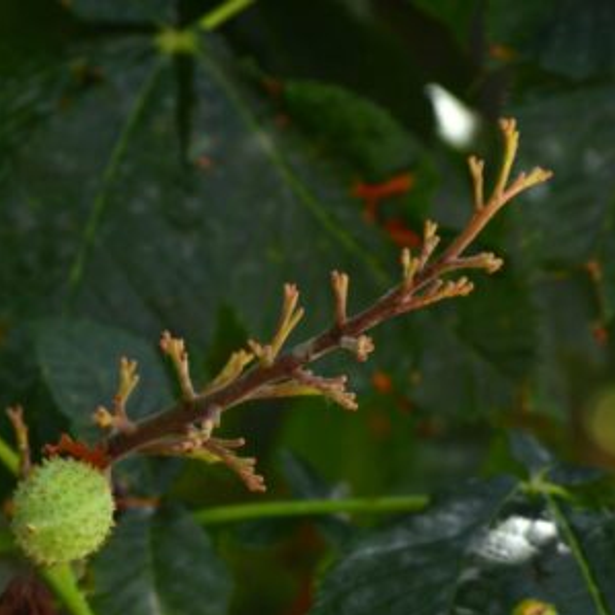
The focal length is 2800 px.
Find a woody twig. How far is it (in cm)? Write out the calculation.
Position in the image: (293, 363)
Endpoints: (112, 461), (548, 177)
Apparent size = sqrt((548 - 112)^2 + (461 - 177)^2) = 520 px
True size ≈ 13.3 cm
Distance from the camera = focal length * true size / apparent size = 2800 * 13.3 / 520 = 71.6 cm
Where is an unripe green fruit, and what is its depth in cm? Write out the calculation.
Position in the image: (62, 511)
Endpoints: (31, 558), (91, 465)
Apparent size = sqrt((91 - 31)^2 + (558 - 465)^2) = 111 px
True size ≈ 3.0 cm
Distance from the camera = focal length * true size / apparent size = 2800 * 3.0 / 111 = 75.7 cm
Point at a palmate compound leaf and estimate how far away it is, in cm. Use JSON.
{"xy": [167, 212], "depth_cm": 93.4}
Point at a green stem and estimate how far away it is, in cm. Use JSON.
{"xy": [206, 519], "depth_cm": 88.4}
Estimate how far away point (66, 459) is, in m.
0.769
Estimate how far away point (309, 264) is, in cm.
93.1
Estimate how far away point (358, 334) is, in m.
0.706
